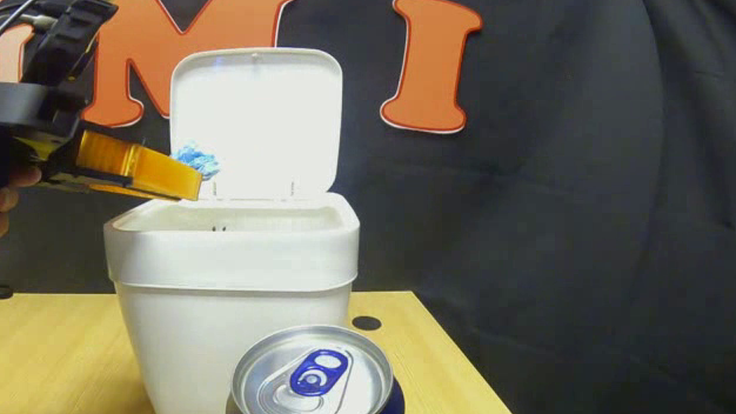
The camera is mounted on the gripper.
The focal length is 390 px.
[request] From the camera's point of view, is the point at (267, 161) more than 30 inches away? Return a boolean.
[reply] False
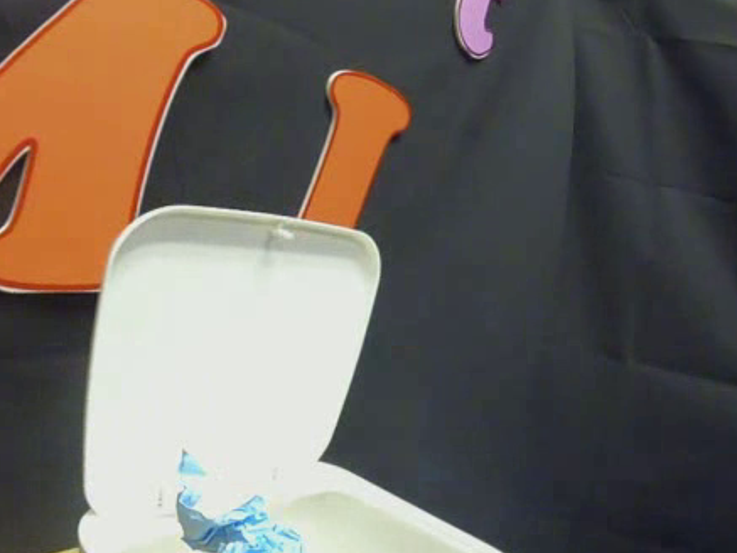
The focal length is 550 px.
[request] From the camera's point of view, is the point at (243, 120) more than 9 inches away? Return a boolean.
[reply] True
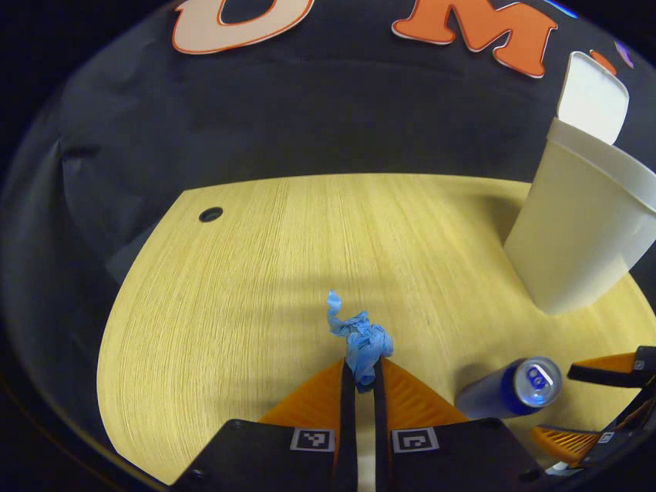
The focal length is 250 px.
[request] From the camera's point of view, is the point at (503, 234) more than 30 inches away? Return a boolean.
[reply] False
